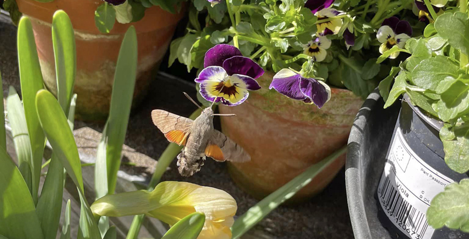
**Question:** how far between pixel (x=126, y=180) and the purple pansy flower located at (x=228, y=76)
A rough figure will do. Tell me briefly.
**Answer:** Best guess: 18 centimetres.

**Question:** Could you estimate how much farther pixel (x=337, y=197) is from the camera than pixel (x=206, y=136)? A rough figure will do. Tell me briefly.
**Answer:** Close to 15 centimetres.

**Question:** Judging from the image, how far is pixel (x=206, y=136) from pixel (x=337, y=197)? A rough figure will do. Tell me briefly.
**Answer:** 19 centimetres or so.

